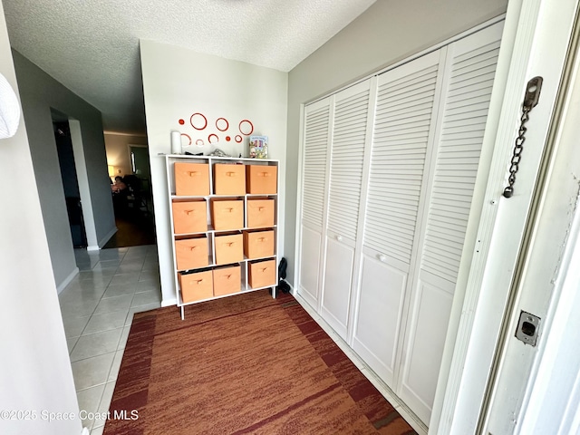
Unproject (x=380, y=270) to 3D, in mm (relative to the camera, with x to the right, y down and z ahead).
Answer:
(609, 358, 1523)

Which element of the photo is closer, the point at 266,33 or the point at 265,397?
the point at 265,397

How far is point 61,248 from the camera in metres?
2.78

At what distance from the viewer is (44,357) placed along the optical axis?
3.11ft

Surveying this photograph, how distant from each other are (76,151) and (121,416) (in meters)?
4.16

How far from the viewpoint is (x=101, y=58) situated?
2.25 metres

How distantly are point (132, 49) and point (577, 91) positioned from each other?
114 inches

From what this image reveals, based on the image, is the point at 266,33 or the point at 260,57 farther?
the point at 260,57

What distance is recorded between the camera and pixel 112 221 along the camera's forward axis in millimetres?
5094

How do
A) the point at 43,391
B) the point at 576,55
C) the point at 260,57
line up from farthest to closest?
the point at 260,57 > the point at 43,391 > the point at 576,55

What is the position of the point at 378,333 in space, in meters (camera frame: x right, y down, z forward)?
(0.61, 0.81, 1.57)

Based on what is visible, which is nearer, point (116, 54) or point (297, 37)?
point (297, 37)

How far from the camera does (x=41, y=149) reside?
2549 millimetres

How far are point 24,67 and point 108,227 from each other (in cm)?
323

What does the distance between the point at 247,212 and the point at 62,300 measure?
2.24m

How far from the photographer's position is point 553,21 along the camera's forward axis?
481 mm

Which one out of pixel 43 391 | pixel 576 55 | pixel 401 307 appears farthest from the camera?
pixel 401 307

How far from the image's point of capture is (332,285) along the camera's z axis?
79.1 inches

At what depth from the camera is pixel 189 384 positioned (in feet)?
4.98

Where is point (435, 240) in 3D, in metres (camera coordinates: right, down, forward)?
(0.77, 0.12, 1.19)

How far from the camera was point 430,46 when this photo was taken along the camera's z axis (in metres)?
1.15

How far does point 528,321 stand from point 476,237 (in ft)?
0.72

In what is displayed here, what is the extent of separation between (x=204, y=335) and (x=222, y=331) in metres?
0.15
